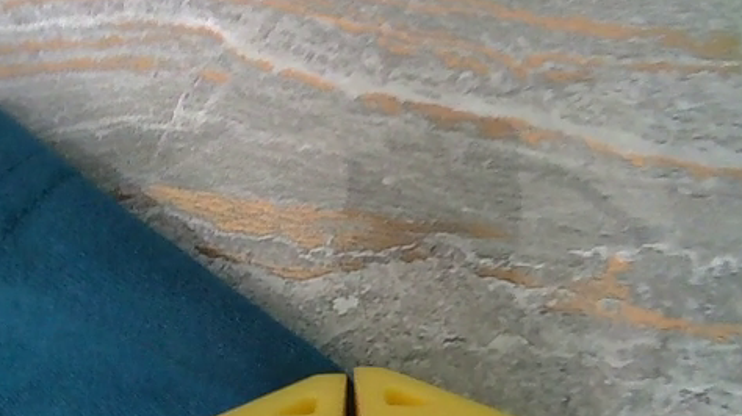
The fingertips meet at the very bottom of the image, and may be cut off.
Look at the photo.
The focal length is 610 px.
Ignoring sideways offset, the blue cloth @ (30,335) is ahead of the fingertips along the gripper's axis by 0.3 inches.
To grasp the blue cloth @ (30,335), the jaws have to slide left.
